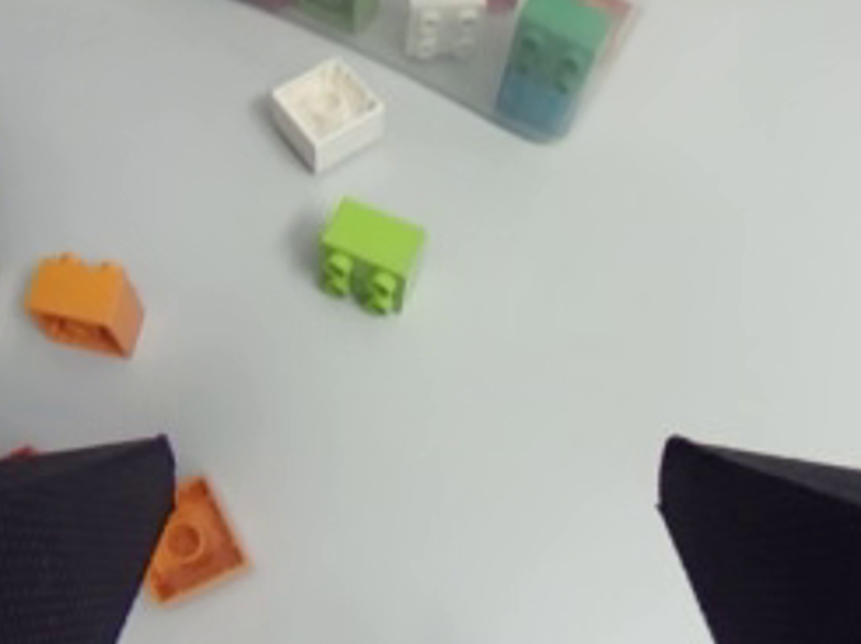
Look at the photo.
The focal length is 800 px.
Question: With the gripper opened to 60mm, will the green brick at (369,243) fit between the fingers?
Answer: yep

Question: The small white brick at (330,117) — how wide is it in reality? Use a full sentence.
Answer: The small white brick at (330,117) is approximately 39mm in width.

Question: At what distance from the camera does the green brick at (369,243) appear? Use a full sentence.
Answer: Relative to the camera, the green brick at (369,243) sits at a depth of 262mm.

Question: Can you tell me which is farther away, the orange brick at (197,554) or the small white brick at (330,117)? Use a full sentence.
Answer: Checking the orange brick at (197,554) against the small white brick at (330,117), the farther from the camera turns out to be the small white brick.

